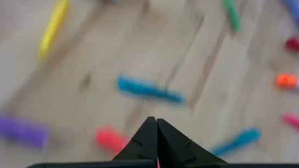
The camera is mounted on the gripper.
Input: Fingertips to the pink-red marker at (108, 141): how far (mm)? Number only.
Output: 80
